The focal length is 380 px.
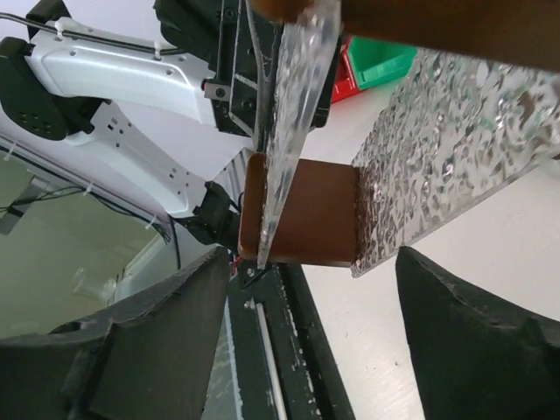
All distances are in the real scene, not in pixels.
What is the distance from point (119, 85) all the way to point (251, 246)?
0.874ft

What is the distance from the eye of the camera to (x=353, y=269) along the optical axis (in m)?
0.212

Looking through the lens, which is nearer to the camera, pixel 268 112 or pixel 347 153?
pixel 268 112

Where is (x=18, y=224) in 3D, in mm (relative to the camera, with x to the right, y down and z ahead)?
(-615, 34, 952)

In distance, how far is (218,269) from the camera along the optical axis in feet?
0.428

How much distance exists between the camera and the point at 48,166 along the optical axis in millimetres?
867

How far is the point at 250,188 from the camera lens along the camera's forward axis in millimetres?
212

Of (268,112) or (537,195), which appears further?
(537,195)

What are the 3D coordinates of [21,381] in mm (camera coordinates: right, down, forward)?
(-32, 21, 50)

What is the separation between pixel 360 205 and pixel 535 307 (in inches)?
9.18

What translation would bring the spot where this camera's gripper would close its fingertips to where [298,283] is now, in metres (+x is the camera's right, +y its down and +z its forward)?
(0.016, 0.093, 0.414)

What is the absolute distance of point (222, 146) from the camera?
933 mm

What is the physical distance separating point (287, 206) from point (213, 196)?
1.386 ft

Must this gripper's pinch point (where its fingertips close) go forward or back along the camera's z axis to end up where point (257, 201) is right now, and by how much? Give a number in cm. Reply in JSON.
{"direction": "forward", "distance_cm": 5.9}

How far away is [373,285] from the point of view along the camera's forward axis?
459 mm

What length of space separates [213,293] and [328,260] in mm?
97

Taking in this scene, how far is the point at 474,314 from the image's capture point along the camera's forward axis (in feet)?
0.255

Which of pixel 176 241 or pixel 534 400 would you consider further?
pixel 176 241

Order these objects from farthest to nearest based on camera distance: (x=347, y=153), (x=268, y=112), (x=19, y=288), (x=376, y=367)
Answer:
(x=19, y=288) > (x=347, y=153) > (x=376, y=367) > (x=268, y=112)

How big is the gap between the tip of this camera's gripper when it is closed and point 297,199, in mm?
71

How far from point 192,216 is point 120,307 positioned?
20.31 inches

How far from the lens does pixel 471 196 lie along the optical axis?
0.098 metres

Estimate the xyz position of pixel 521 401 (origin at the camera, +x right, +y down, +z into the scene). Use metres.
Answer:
(0.040, 0.032, 0.058)

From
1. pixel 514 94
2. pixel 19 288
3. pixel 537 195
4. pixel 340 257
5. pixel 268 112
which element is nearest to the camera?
pixel 514 94

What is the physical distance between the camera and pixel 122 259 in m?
1.096

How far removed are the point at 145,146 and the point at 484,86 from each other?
495mm

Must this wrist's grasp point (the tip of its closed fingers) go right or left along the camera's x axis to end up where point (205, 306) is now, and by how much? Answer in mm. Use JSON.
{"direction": "left", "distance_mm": 35}
